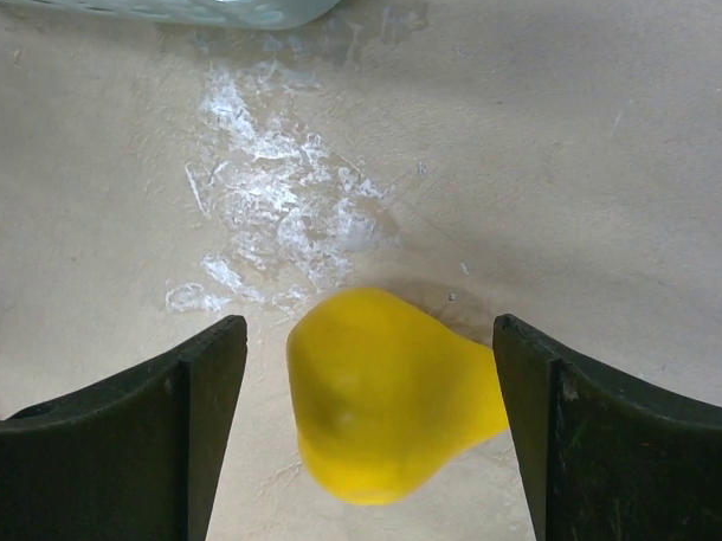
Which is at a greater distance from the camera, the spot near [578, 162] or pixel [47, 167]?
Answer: pixel [47, 167]
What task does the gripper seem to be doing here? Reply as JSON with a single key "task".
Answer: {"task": "picking up a yellow pear-shaped object"}
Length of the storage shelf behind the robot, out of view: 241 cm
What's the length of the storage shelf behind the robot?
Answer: 241 cm
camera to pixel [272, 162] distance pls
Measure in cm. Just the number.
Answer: 20
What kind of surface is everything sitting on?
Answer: A scuffed, beige-grey flat surface
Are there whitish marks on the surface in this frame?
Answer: Yes, there are whitish marks on the surface.
